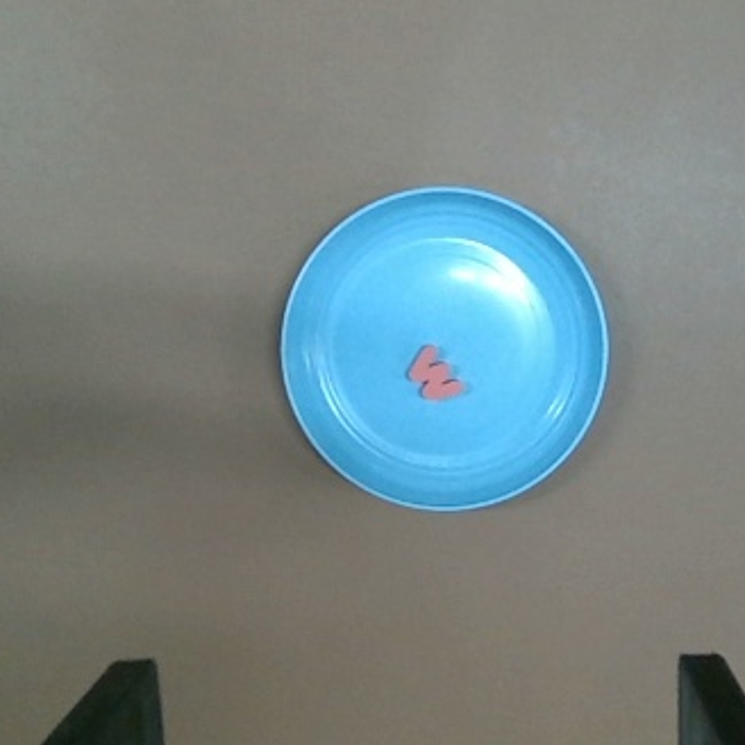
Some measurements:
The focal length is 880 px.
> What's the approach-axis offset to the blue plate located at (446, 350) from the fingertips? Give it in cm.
38.9
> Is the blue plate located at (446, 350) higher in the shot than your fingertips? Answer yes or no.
yes
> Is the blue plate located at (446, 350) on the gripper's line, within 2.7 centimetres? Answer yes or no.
yes
